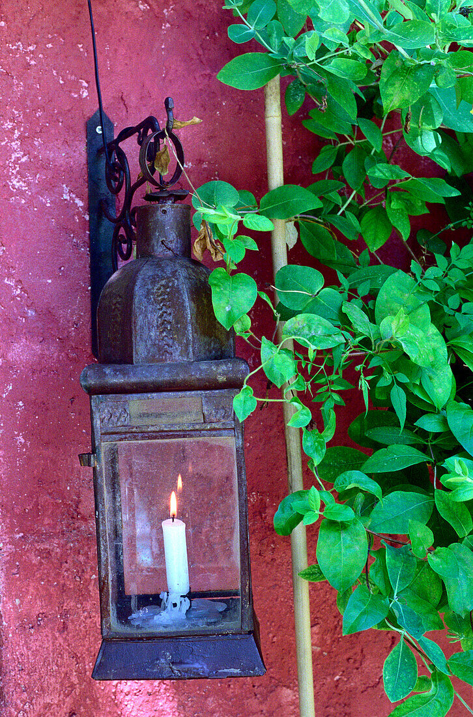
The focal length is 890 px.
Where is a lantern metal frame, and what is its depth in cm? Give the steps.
Location: (107, 502)
Edge pixels: (156, 365), (176, 679)
Span in pixels = sqrt((176 - 156)^2 + (679 - 365)^2) = 315 px
Actual span ≈ 29.1 cm
Depth = focal length * actual span / span in pixels = 890 * 29.1 / 315 = 82.2 cm
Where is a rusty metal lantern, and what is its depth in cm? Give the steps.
Location: (161, 436)
Edge pixels: (131, 130), (187, 676)
Span in pixels = sqrt((187 - 131)^2 + (676 - 130)^2) = 549 px
Actual span ≈ 51.7 cm
Depth = focal length * actual span / span in pixels = 890 * 51.7 / 549 = 83.8 cm
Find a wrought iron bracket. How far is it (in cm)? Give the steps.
Location: (116, 180)
Edge pixels: (93, 352), (169, 97)
Span in pixels = sqrt((169 - 93)^2 + (352 - 97)^2) = 266 px
Actual span ≈ 29.9 cm
Depth = focal length * actual span / span in pixels = 890 * 29.9 / 266 = 100.0 cm
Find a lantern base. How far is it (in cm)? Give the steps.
Location: (180, 658)
Edge pixels: (96, 661), (260, 655)
Span in pixels = sqrt((260 - 96)^2 + (661 - 655)^2) = 164 px
Actual span ≈ 15.3 cm
Depth = focal length * actual span / span in pixels = 890 * 15.3 / 164 = 83.0 cm
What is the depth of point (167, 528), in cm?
82.8
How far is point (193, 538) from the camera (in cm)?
85.0
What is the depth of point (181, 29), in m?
1.055
